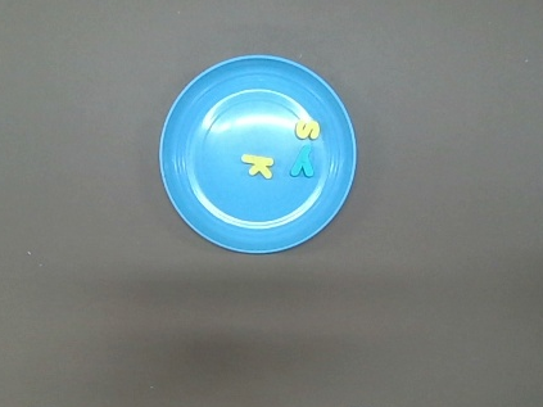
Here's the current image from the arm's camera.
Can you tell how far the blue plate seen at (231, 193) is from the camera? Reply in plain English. Its depth is about 521mm.
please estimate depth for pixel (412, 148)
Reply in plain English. Looks like 534mm.
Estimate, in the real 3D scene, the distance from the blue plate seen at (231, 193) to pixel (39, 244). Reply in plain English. Around 217mm, point to point.
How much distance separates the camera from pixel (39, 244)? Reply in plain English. The depth is 521mm.
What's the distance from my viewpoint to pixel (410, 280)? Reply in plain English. 542mm.
